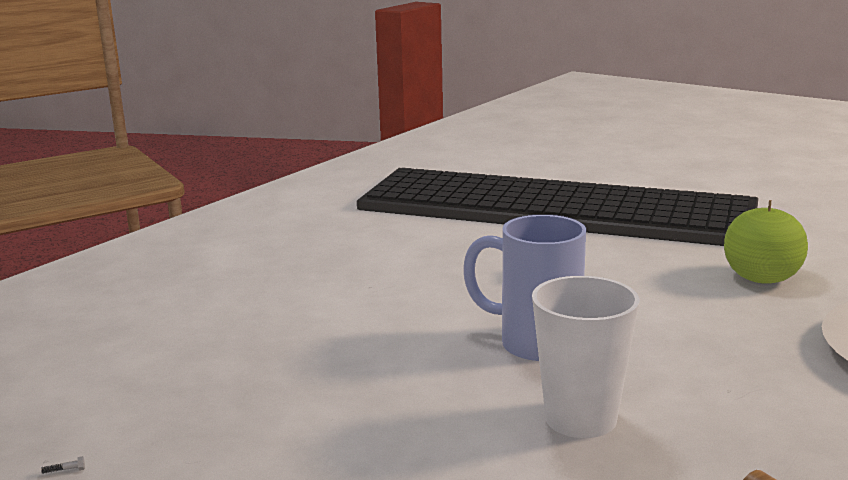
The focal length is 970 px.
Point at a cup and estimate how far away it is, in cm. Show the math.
Position in the image: (583, 351)
Edges: (585, 276), (585, 437)
Size in pixels = 437 - 276 = 161 px
Actual size ≈ 11.2 cm
Distance from the camera = focal length × actual size / size in pixels = 970 × 11.2 / 161 = 67.5 cm
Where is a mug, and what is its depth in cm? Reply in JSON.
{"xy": [527, 272], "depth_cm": 74.9}
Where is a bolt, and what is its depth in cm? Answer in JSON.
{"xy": [65, 466], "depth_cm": 64.5}
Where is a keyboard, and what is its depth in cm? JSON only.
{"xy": [560, 199], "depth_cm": 108.6}
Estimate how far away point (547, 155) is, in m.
1.308
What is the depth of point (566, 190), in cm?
111.5
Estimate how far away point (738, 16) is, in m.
3.566
